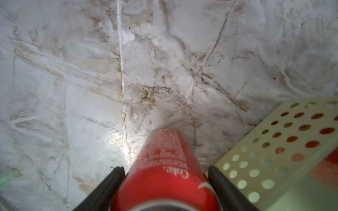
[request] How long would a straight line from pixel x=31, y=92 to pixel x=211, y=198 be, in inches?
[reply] 9.6
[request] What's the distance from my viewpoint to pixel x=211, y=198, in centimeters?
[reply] 6.3
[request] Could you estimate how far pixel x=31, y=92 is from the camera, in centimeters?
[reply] 16.6
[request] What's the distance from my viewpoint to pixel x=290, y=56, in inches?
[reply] 6.3
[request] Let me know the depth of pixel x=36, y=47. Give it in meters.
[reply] 0.164
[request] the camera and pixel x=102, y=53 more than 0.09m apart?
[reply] Yes
